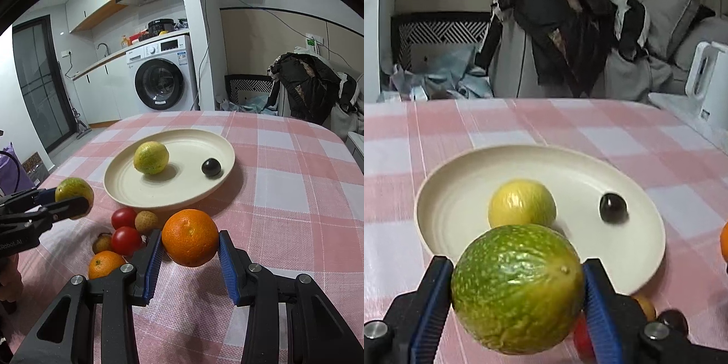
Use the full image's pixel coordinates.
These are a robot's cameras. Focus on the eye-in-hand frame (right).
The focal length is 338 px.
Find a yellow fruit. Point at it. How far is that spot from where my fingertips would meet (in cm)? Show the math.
Where the fingertips would meet: at (515, 265), depth ≈ 13.1 cm
Yellow fruit: at (523, 206), depth ≈ 22.5 cm
Ahead = object depth - fingertip depth = 22.5 - 13.1 = 9.4 cm
Right of the fingertips ≈ 0.5 cm
Down from the fingertips ≈ -1.5 cm
Total distance = √(ahead² + right² + down²) = √(9.4² + 0.5² + (-1.5)²) = 9.5 cm
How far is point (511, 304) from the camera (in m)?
0.09
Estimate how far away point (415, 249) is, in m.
0.24
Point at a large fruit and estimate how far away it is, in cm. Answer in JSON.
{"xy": [518, 287], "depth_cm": 9.3}
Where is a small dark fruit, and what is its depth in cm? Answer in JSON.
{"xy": [613, 207], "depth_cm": 27.7}
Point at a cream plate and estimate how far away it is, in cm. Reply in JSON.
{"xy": [640, 267], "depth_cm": 23.1}
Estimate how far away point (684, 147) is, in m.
0.45
